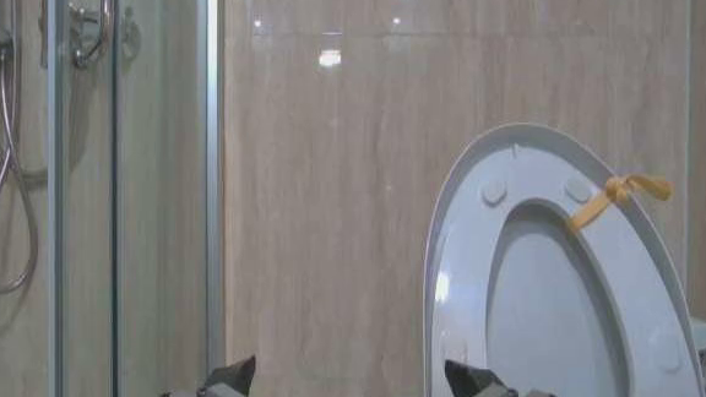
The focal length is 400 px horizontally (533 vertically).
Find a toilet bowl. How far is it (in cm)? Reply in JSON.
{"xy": [573, 314], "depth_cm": 62.5}
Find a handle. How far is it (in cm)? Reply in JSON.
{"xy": [85, 55], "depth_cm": 49.3}
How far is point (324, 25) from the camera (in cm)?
91.3
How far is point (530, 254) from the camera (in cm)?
64.5
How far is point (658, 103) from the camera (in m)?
0.88
